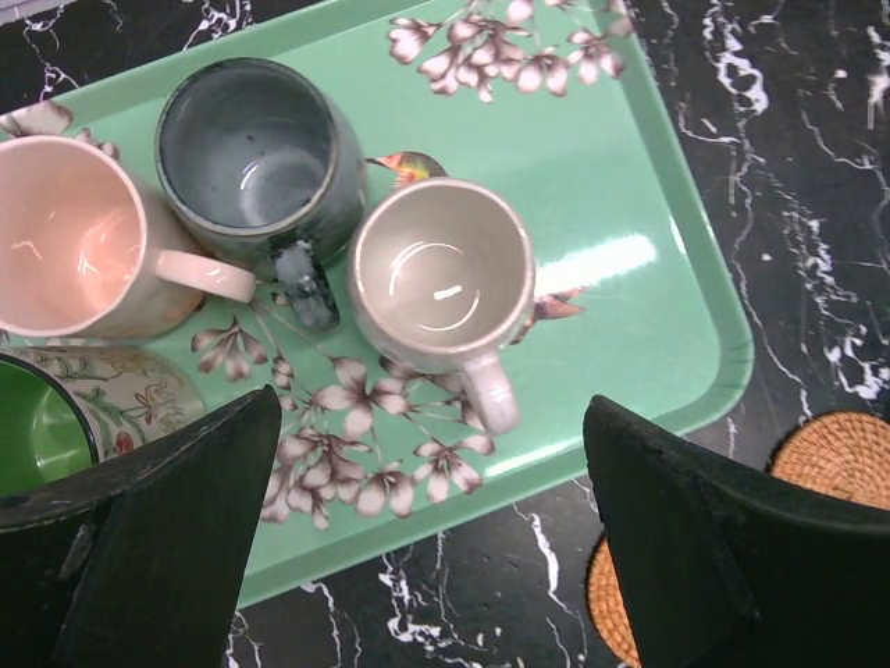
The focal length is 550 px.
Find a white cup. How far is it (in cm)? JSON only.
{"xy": [441, 272], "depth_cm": 31.6}
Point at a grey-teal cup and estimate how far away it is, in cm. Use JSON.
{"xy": [252, 155], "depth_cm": 31.0}
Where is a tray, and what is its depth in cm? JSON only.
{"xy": [654, 209], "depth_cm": 33.0}
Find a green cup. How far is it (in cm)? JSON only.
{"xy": [35, 433], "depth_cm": 30.3}
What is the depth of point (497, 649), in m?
0.326
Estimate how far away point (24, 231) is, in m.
0.259
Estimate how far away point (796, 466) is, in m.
0.327
